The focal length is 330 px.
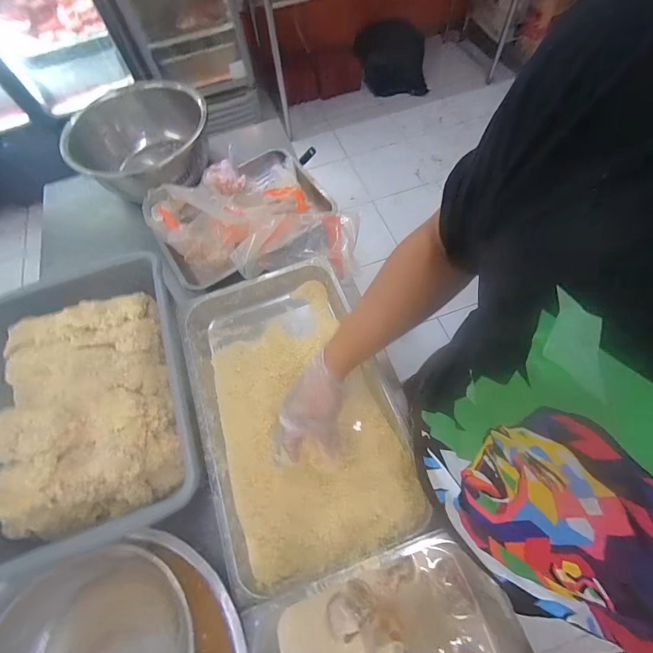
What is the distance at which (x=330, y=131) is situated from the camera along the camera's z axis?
2236mm

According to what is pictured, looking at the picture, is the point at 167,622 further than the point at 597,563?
Yes

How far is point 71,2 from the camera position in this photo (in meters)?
1.445

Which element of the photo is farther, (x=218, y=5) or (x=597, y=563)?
(x=218, y=5)

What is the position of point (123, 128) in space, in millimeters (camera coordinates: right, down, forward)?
(-543, -531, 890)

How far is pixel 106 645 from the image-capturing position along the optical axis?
0.445 m

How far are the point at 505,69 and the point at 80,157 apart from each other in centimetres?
250.4

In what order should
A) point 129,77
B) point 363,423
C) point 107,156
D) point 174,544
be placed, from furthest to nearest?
point 129,77
point 107,156
point 363,423
point 174,544

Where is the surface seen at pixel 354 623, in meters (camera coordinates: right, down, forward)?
(0.039, 0.416, 0.464)

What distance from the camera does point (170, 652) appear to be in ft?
1.430

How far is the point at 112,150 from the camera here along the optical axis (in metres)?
0.911

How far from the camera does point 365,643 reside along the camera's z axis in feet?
1.505

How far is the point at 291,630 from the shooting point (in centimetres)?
46.0

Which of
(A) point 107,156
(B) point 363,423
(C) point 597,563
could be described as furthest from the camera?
(A) point 107,156

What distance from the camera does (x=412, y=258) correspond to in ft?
1.432

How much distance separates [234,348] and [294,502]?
309 mm

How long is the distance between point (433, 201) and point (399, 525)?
73.81 inches

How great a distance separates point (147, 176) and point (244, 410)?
0.596 m

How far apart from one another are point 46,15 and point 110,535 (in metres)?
2.348

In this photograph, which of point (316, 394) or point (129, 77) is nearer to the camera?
point (316, 394)

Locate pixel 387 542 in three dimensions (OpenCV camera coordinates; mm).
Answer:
(88, 312, 481)

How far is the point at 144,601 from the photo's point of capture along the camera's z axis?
18.39 inches

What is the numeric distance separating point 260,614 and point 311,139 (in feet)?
7.979
